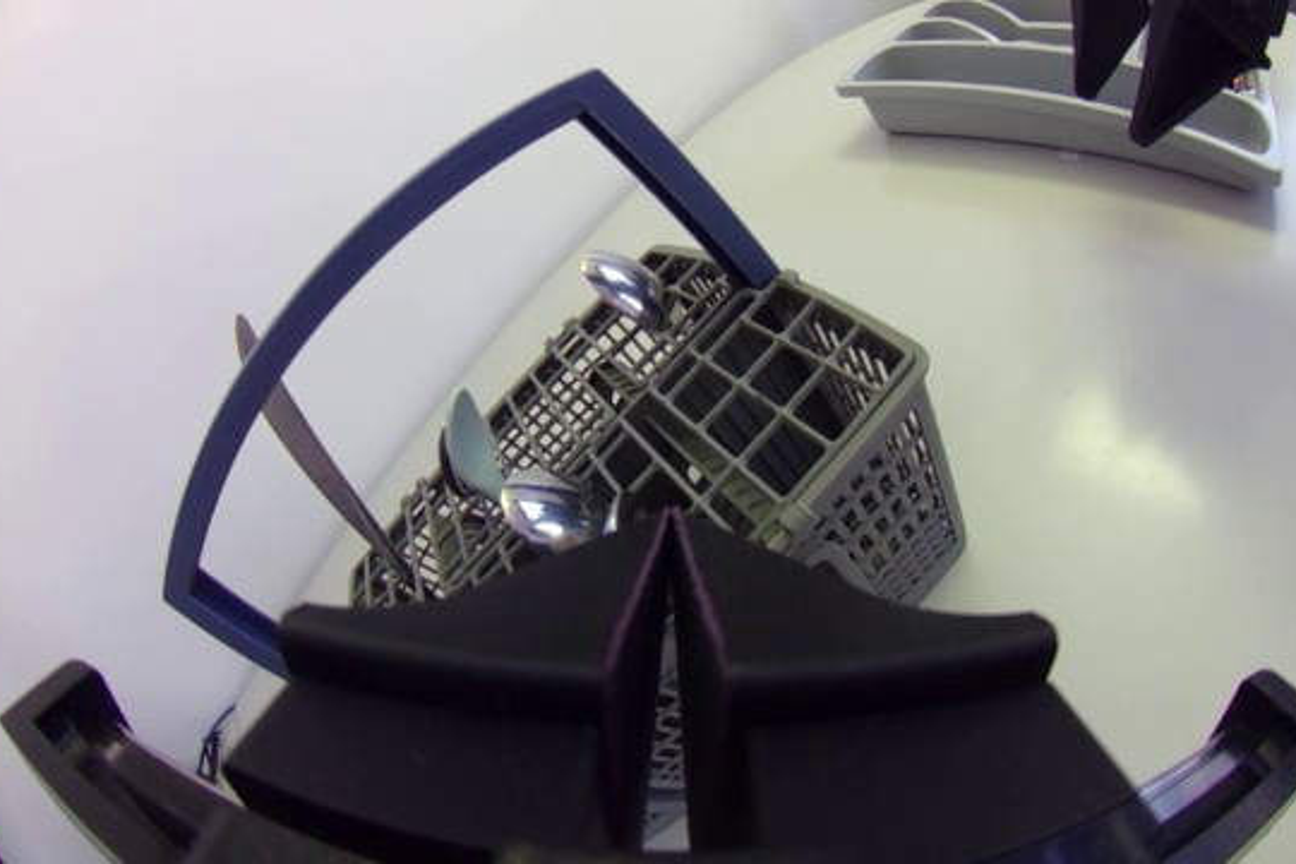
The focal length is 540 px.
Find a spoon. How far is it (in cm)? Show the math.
Location: (632, 289)
Endpoints: (584, 257), (666, 312)
Apparent size = sqrt((666 - 584)^2 + (312 - 257)^2) = 99 px
Physical size: about 3.4 cm
Depth = focal length * physical size / apparent size = 540 * 3.4 / 99 = 18.5 cm
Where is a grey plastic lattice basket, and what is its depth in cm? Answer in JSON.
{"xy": [786, 370], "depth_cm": 15.0}
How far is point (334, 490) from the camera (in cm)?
16.6
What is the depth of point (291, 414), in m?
0.15
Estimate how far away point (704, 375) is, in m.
0.16
